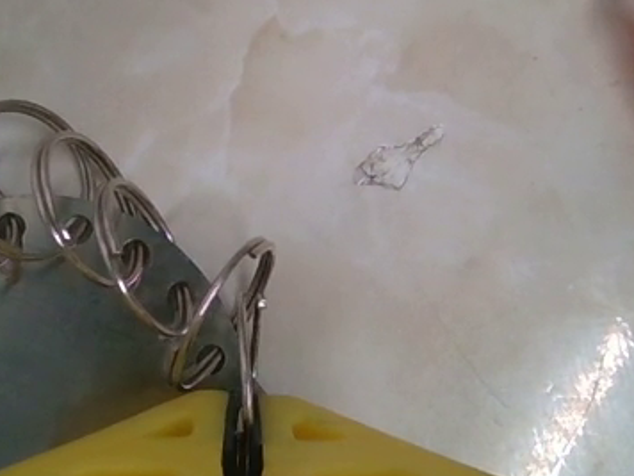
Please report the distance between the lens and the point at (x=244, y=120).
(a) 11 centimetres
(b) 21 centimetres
(a) 11 centimetres
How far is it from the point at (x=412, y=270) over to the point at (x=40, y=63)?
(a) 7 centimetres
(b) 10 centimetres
(a) 7 centimetres
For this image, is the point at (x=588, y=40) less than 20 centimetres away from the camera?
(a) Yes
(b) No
(a) Yes
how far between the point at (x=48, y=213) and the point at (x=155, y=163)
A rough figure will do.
2 centimetres
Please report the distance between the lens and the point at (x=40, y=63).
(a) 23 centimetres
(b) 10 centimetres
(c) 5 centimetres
(b) 10 centimetres
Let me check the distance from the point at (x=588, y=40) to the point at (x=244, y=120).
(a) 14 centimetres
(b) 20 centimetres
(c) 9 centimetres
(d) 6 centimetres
(d) 6 centimetres
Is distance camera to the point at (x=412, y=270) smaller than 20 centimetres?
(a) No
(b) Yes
(b) Yes
